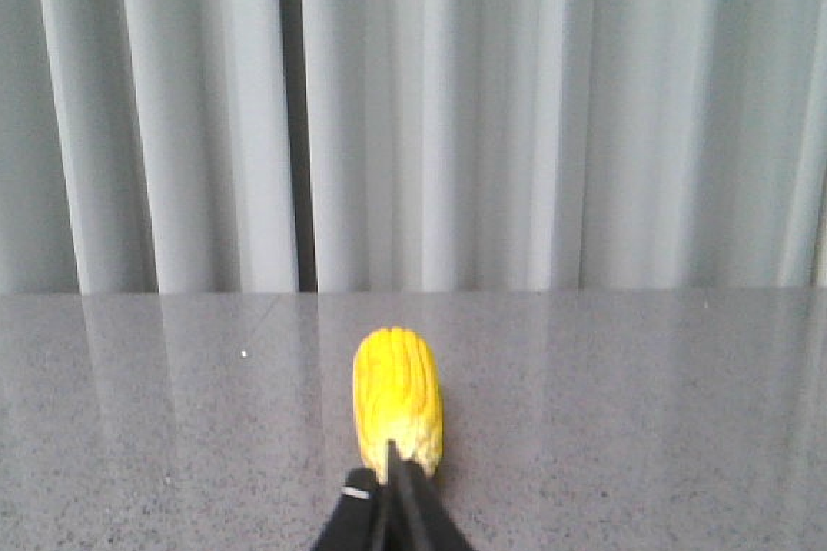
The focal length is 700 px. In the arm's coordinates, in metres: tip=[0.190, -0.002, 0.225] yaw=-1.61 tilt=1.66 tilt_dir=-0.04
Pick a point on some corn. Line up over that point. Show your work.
Corn: pixel (395, 374)
Where the gripper would land: below the image
Gap right in the image ≈ 0.002 m
Gap up in the image ≈ 0.261 m
Image right, in the arm's axes = (cos(yaw), sin(yaw)) = (cos(-1.61), sin(-1.61)) = (-0.039, -0.999)
Image up, in the arm's axes = (-sin(yaw), cos(yaw)) = (0.999, -0.039)
Move = gap right × image right + gap up × image up = 0.002 × (-0.039, -0.999) + 0.261 × (0.999, -0.039) = (0.261, -0.012) m
New position = tip + move = (0.190, -0.002) + (0.261, -0.012) = (0.451, -0.014) m
Length of the move = √(0.261² + (-0.012)²) = 0.261 m
Already lined up (within 0.02 m)? 0.261 ≥ 0.02, so no
